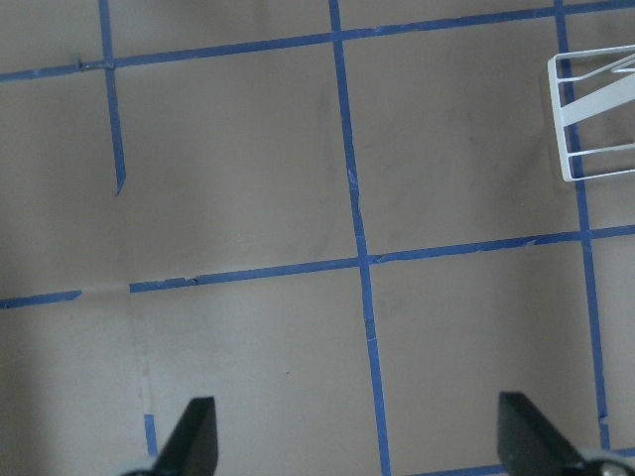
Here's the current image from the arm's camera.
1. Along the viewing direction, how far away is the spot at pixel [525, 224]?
491 mm
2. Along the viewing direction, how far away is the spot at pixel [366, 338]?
493 mm
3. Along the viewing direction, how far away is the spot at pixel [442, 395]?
494 mm
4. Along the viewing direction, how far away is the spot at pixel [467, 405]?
495 mm
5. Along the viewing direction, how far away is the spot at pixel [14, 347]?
493 mm
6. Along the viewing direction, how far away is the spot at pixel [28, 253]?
491 mm
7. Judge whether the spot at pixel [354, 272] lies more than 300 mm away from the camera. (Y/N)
Y
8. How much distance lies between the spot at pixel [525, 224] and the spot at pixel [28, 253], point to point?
530 mm
